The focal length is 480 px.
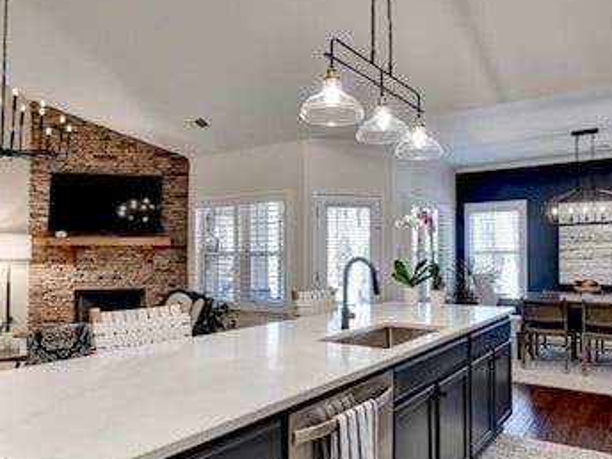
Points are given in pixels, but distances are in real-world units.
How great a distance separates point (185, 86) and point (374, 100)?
2075 millimetres

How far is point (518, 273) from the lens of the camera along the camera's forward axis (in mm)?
7063

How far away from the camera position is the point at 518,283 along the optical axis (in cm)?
706

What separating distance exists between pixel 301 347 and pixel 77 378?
34.8 inches

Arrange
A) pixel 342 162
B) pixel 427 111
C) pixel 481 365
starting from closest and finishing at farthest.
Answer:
pixel 481 365, pixel 427 111, pixel 342 162

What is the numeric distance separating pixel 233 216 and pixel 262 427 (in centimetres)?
535

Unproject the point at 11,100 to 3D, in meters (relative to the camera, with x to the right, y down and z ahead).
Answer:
(-3.84, -1.70, 7.33)

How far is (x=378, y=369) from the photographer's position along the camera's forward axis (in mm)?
1900

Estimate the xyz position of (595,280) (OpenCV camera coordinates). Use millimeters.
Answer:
(4079, 712, 6233)

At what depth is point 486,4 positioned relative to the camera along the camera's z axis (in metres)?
3.33

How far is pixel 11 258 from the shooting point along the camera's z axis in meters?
6.80

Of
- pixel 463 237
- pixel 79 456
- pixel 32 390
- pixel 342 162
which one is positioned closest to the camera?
pixel 79 456

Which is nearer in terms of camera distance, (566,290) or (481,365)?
(481,365)

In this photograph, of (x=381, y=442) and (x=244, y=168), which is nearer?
(x=381, y=442)

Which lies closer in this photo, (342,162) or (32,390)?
(32,390)

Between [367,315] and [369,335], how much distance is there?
0.39m

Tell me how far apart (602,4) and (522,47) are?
64cm

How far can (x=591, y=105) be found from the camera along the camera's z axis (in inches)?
169

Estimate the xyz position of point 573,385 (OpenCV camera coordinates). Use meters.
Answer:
(2.70, 1.57, 4.44)

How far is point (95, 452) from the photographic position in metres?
1.11

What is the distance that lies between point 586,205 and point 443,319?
338 centimetres

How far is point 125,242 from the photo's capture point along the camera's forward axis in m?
7.22

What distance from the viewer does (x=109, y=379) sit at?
1.77m
